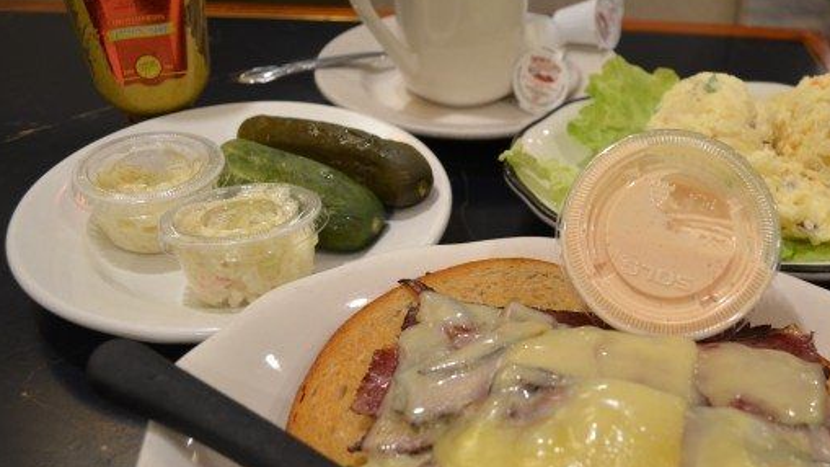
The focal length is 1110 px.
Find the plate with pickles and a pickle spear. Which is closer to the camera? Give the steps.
Plate with pickles: at (219, 213), depth ~ 41.2 cm
Pickle spear: at (349, 155), depth ~ 45.5 cm
Compare the depths: 41.2 < 45.5
Closer to the camera: plate with pickles
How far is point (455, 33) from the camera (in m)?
0.525
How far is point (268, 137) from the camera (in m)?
0.467
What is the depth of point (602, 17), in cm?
60.1
